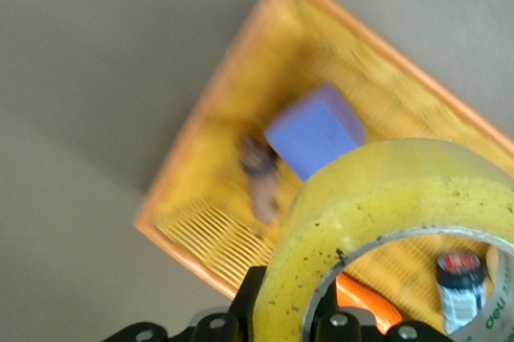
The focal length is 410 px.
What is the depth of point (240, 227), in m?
0.443
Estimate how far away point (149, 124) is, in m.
0.432
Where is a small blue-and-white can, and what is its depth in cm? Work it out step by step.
Position in the image: (459, 291)
Edges: (440, 293), (486, 285)
Apparent span = sqrt((486 - 440)**2 + (293 - 285)**2) = 47 px
Physical span ~ 4.5 cm
Distance from the camera = focal length * physical span / apparent span = 410 * 4.5 / 47 = 39.3 cm
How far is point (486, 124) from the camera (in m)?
0.320
